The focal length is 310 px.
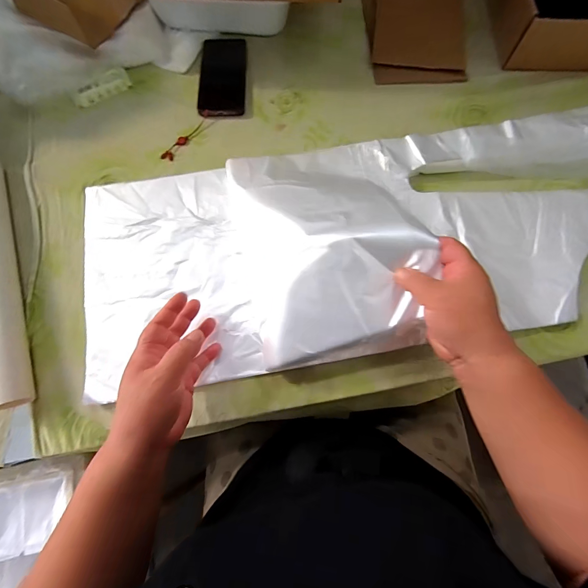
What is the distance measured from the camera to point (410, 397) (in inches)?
17.85

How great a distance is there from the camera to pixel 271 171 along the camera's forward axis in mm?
431

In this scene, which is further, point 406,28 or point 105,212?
point 406,28

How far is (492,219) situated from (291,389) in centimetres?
36.1

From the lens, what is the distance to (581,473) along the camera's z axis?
0.240 metres

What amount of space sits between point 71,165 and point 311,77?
42.1 cm

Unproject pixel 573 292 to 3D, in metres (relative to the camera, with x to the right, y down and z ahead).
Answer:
(0.353, -0.001, 0.397)

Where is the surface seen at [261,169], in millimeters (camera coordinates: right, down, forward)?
(-45, -173, 435)

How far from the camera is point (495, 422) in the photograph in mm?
284

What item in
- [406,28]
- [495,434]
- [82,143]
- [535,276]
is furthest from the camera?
[406,28]

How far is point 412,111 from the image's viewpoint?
518 mm

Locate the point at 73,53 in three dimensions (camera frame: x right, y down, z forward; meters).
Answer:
(-0.356, -0.389, 0.507)

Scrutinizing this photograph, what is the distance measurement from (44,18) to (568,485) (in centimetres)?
85.1

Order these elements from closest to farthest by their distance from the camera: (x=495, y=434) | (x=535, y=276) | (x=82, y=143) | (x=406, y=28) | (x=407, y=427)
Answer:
(x=495, y=434) → (x=535, y=276) → (x=407, y=427) → (x=82, y=143) → (x=406, y=28)

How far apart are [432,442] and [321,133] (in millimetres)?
495

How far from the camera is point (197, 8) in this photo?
0.554 meters

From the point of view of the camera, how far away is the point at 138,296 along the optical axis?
1.378ft

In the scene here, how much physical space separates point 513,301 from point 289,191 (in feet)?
1.049

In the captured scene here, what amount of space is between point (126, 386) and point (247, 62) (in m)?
0.558

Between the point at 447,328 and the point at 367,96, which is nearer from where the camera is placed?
the point at 447,328

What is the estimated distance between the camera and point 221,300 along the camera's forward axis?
1.384ft

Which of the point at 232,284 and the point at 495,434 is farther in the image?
the point at 232,284

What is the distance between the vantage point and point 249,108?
521 millimetres
